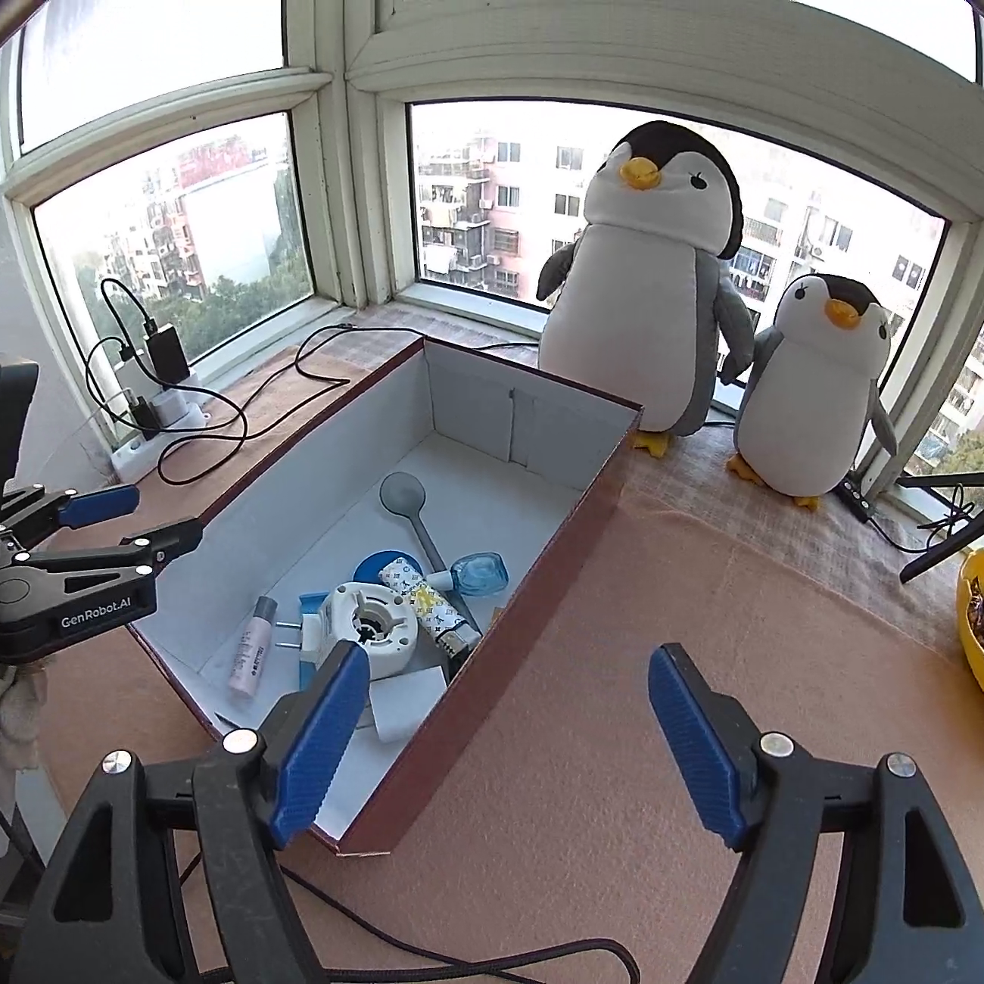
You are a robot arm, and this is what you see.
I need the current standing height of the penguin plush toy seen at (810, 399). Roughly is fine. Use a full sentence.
The penguin plush toy seen at (810, 399) rises 20 centimeters from the tabletop.
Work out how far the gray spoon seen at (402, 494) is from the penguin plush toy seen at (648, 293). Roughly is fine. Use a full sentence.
Taking depth into account, the gray spoon seen at (402, 494) and the penguin plush toy seen at (648, 293) are 27 centimeters apart.
